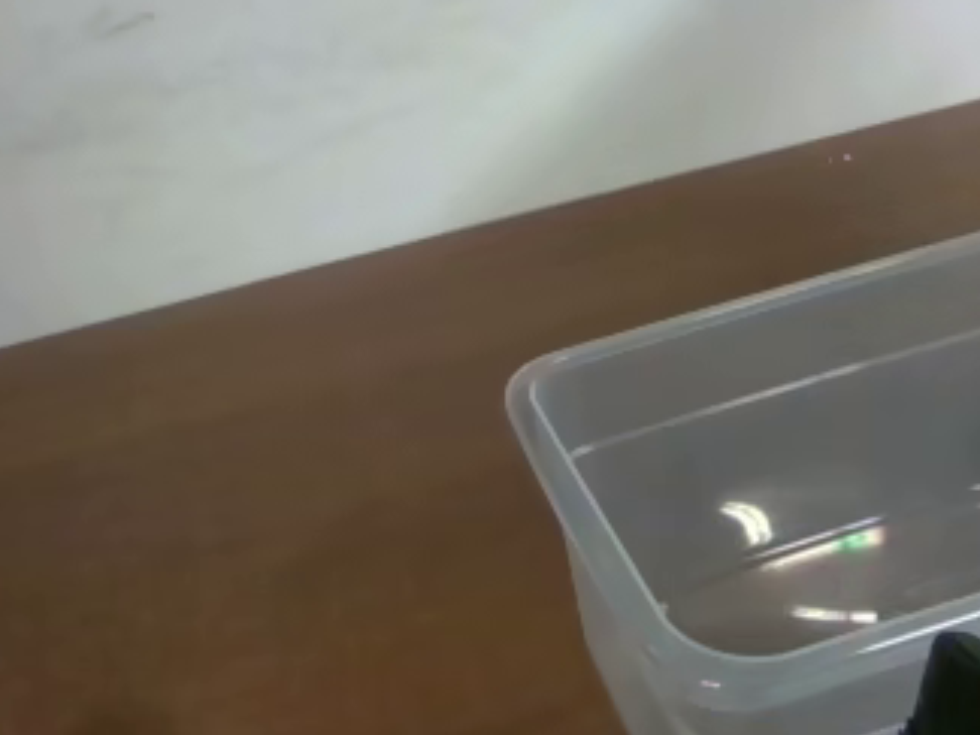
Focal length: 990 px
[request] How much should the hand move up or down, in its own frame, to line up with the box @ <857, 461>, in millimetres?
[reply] Go 110 millimetres down.
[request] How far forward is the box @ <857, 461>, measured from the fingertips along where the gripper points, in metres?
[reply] Looks like 0.211 metres.
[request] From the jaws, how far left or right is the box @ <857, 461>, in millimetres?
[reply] My estimate is 140 millimetres to the right.
